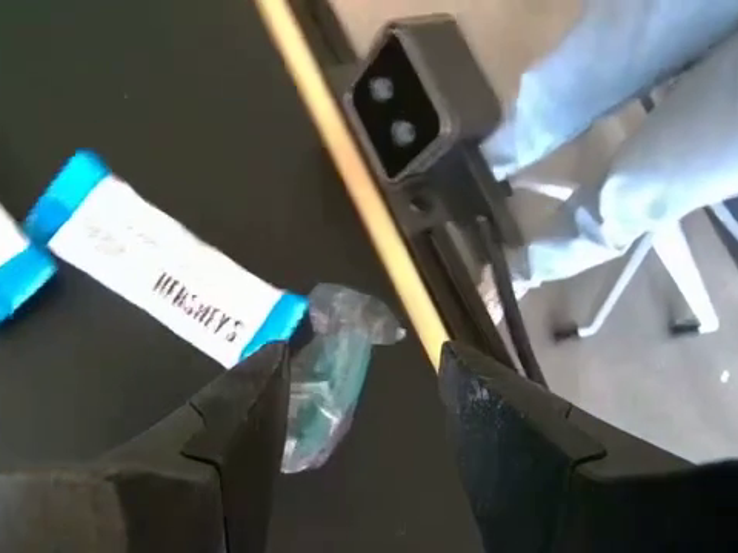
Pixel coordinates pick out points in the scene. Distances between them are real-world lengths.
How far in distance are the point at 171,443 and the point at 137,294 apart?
0.339 feet

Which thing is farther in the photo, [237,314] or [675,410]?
[675,410]

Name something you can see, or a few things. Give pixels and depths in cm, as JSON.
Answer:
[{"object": "greenish candy", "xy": [325, 383], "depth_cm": 15.9}, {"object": "blue-and-white bar", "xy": [171, 283], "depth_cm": 15.4}]

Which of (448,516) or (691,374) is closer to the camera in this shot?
(448,516)

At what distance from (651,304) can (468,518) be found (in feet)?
4.666

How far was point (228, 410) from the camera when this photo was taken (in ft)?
0.230

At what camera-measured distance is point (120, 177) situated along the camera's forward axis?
0.168 metres

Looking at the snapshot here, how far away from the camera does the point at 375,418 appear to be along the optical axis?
0.180 meters

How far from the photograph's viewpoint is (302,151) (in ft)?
0.650

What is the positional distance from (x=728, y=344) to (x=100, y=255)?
1724 mm

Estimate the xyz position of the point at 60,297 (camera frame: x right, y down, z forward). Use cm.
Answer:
(-9.9, 0.7, 15.0)

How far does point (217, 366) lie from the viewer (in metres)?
0.164

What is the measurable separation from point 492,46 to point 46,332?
1.545m

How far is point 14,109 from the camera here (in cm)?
16.0

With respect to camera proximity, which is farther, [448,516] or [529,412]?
[448,516]

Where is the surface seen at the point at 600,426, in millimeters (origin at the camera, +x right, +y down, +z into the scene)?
(32, 21, 71)

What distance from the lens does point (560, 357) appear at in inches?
49.14

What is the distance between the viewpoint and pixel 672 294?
1.450 m
